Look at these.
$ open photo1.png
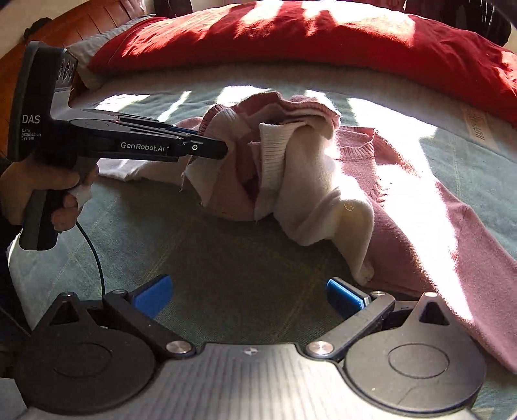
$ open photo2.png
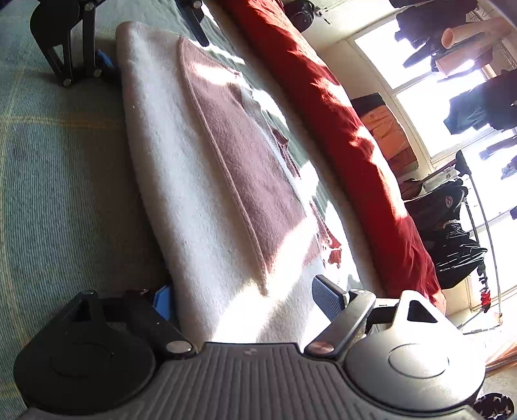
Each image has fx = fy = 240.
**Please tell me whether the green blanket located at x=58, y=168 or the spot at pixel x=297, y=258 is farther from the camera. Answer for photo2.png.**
My answer is the spot at pixel x=297, y=258.

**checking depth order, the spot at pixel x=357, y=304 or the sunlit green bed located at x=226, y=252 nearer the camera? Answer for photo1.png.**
The spot at pixel x=357, y=304 is nearer the lens.

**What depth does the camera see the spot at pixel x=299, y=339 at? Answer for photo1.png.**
The depth is 198 mm.

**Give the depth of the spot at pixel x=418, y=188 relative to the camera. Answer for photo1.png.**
Somewhere near 250 mm.

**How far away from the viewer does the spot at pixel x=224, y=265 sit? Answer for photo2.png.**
About 148 mm from the camera.

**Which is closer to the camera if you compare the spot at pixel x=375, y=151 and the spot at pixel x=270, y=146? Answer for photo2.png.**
the spot at pixel x=270, y=146

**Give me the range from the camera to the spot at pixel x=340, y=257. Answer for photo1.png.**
I'd estimate 228 mm.

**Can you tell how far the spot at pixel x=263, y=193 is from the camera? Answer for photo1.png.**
Its depth is about 224 mm.

